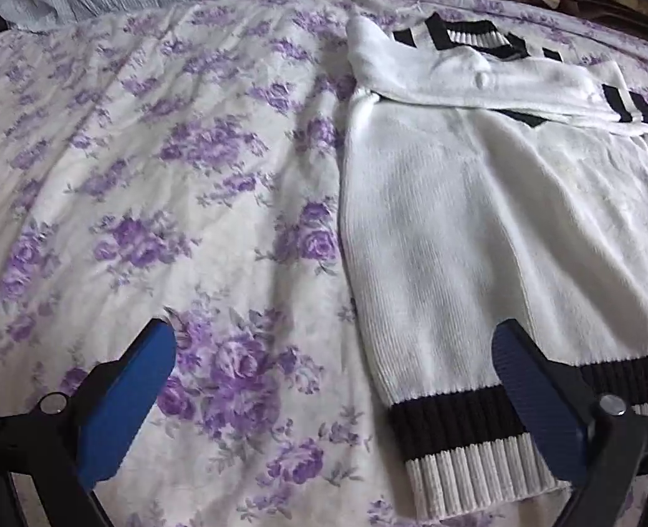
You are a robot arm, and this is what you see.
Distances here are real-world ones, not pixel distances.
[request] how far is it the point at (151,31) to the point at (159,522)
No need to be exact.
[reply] Best guess: 58 centimetres.
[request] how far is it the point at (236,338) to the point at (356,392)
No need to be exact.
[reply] Best guess: 6 centimetres.
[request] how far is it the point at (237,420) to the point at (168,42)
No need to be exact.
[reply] Best guess: 47 centimetres.
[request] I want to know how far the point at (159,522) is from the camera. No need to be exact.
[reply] Its depth is about 12 centimetres.
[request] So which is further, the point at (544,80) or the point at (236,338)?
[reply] Farther: the point at (544,80)
